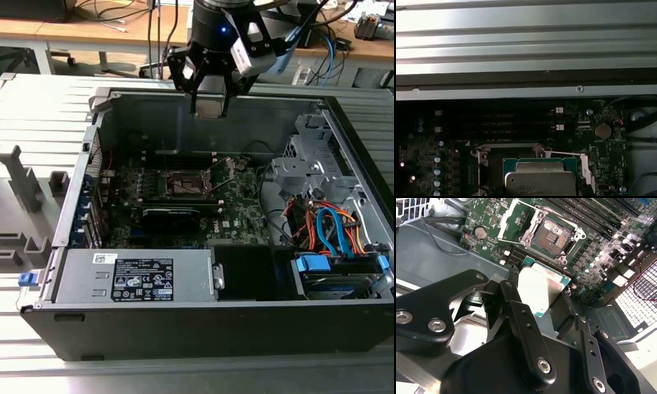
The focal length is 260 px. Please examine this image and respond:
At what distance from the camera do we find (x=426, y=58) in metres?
0.356

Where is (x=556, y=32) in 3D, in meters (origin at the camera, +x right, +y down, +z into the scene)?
(0.042, -0.092, 0.354)

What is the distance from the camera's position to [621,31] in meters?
0.352

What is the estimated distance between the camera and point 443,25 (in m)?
0.359

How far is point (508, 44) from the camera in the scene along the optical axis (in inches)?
13.95

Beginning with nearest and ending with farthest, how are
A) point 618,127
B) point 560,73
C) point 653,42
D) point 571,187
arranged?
point 571,187, point 560,73, point 618,127, point 653,42

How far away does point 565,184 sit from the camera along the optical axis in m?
0.148

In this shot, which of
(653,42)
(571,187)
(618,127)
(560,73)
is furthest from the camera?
(653,42)

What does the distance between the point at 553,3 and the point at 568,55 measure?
78 mm

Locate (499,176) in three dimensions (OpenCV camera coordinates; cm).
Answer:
(-3.3, 9.6, 31.4)

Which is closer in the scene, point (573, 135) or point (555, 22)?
point (573, 135)

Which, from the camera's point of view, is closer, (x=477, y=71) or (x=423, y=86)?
(x=423, y=86)

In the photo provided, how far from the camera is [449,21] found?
359mm

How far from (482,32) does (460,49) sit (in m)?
0.038

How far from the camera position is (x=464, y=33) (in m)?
0.357

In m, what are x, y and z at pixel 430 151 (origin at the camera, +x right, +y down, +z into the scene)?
(-0.122, 0.068, 0.322)

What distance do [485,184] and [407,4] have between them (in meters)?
0.278

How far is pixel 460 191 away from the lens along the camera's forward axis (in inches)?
12.40

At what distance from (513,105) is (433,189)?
143 millimetres

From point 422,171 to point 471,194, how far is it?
0.069m

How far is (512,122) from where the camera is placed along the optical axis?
321 mm

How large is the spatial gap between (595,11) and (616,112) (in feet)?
0.473

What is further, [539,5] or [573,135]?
[539,5]
